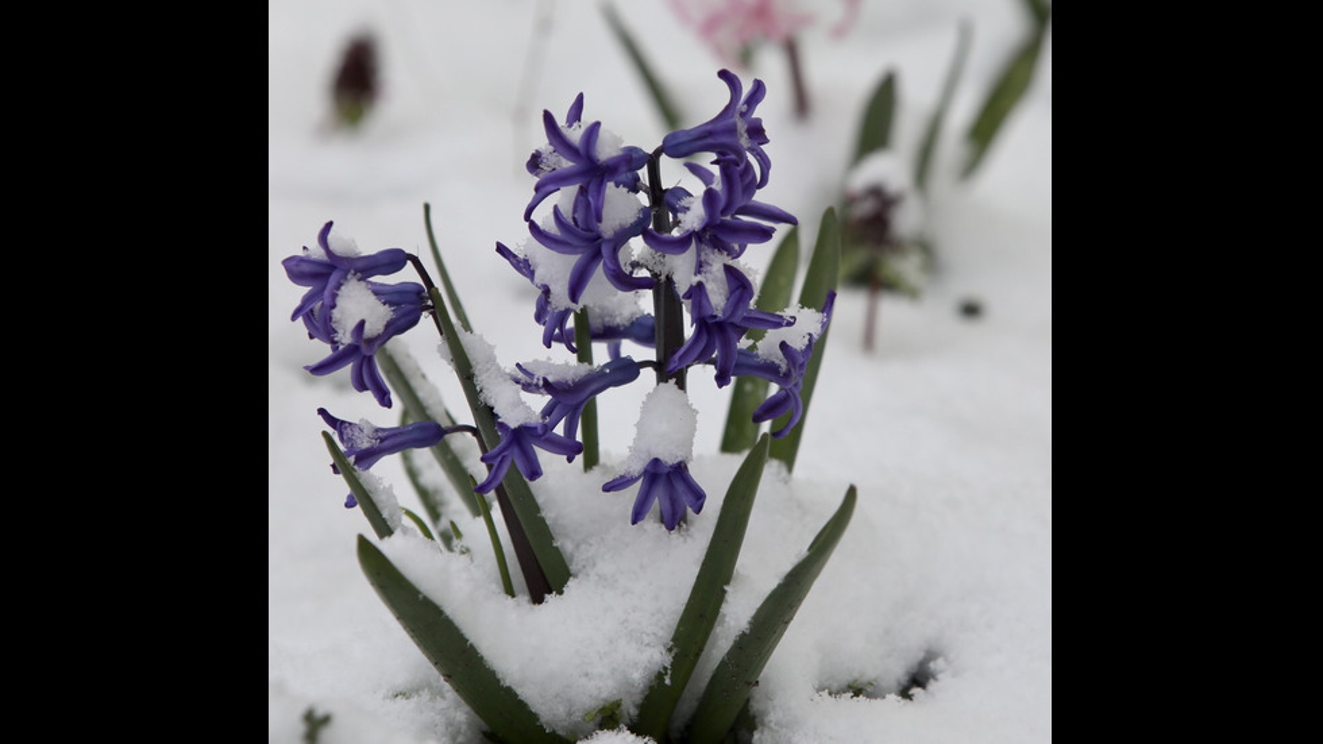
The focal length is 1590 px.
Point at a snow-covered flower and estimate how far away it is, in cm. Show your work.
Position in the image: (783, 367)
Edges: (760, 423), (829, 292)
Apparent span = sqrt((829 - 760)**2 + (423 - 292)**2) = 148 px
Physical span ~ 4.0 cm
Depth = focal length * physical span / apparent span = 1590 * 4.0 / 148 = 43.0 cm
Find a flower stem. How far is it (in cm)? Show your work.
Position in the image: (664, 285)
Edges: (654, 150), (675, 385)
Apparent span = sqrt((675 - 654)**2 + (385 - 150)**2) = 236 px
Physical span ~ 6.4 cm
Depth = focal length * physical span / apparent span = 1590 * 6.4 / 236 = 43.1 cm
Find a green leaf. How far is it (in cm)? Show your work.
Position in the image: (512, 475)
Edges: (431, 289), (558, 592)
Apparent span = sqrt((558 - 431)**2 + (592 - 289)**2) = 329 px
Physical span ~ 9.1 cm
Depth = focal length * physical span / apparent span = 1590 * 9.1 / 329 = 44.0 cm
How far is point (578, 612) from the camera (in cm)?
45.1
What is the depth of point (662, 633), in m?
0.447
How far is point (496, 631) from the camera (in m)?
0.441
